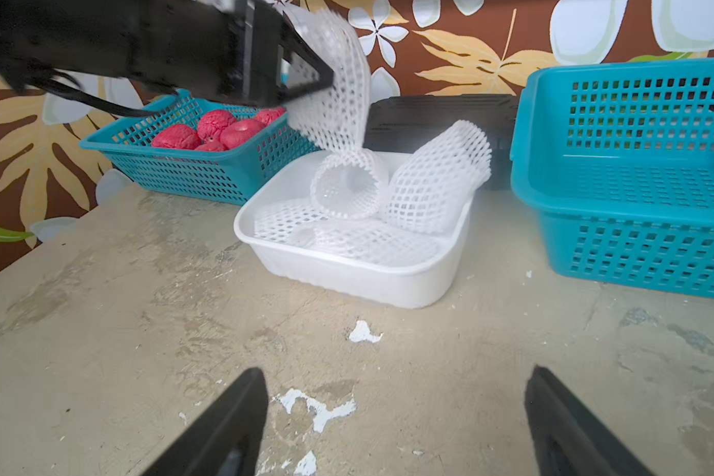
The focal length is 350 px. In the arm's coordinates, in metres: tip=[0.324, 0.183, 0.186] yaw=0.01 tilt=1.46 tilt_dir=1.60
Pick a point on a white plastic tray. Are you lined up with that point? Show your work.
White plastic tray: at (408, 286)
Going straight down, the gripper lands: below the picture
Error right in the picture ≈ -0.011 m
Error up in the picture ≈ 0.150 m
Picture right, in the arm's axes = (cos(yaw), sin(yaw)) = (cos(0.01), sin(0.01)) = (1.000, 0.010)
Picture up, in the arm's axes = (-sin(yaw), cos(yaw)) = (-0.010, 1.000)
Move = error right × picture right + error up × picture up = -0.011 × (1.000, 0.010) + 0.150 × (-0.010, 1.000) = (-0.012, 0.150) m
Target = tip + move = (0.324, 0.183) + (-0.012, 0.150) = (0.312, 0.333) m
Distance to move = √((-0.012)² + 0.150²) = 0.150 m
Lined up (within 0.02 m)? 0.150 ≥ 0.02, so no
